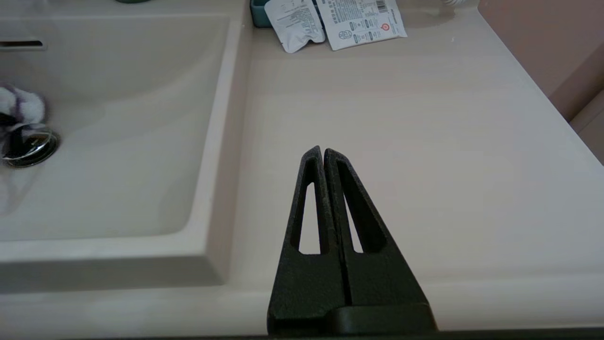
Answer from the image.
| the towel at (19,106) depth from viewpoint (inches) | 17.2 |
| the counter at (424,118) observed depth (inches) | 14.0 |
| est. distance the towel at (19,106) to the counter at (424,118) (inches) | 22.2 |
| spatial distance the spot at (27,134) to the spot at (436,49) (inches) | 23.2 |
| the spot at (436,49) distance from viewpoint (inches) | 17.2 |
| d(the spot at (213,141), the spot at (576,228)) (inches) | 13.4 |
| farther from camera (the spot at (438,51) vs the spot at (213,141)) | spot at (438,51) |
